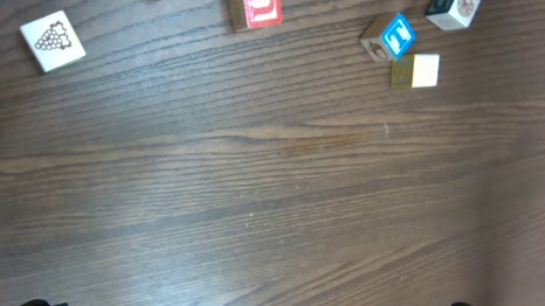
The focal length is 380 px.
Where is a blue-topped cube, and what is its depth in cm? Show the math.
Pixel: (387, 37)
Edges: (374, 19), (402, 55)
Span in the image = sqrt((402 - 374)**2 + (55 - 19)**2) = 46 px
True span ~ 4.3 cm
Depth = focal length * true span / span in the image = 380 * 4.3 / 46 = 35.5 cm
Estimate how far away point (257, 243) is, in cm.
38.2
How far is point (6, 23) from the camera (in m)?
0.26
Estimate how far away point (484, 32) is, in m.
0.41
